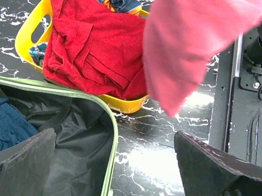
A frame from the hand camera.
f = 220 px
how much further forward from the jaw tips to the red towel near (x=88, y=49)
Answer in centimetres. Approximately 27.4 cm.
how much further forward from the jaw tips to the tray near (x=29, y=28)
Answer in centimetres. Approximately 35.7 cm.
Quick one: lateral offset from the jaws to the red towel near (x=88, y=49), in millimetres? Something like 55 mm to the left.
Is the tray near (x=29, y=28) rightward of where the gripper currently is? No.
